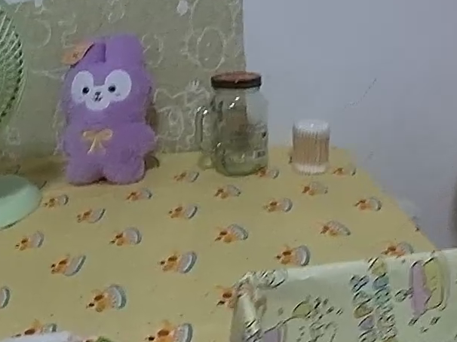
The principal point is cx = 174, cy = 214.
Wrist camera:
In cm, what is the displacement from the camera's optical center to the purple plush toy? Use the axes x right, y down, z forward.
[-9.4, -20.0, 64.0]
